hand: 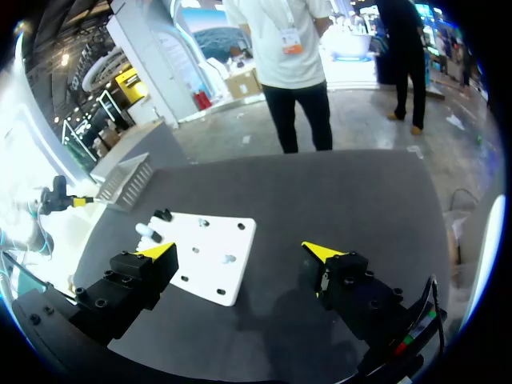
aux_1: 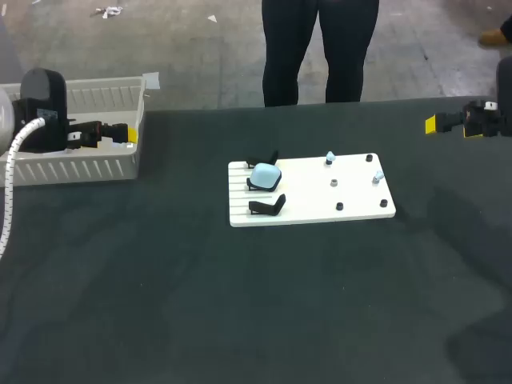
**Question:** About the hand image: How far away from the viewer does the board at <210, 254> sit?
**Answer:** 283mm

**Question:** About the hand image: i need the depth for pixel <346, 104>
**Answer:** 1798mm

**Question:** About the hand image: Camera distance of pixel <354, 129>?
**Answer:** 1435mm

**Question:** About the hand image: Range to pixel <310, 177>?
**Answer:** 322mm

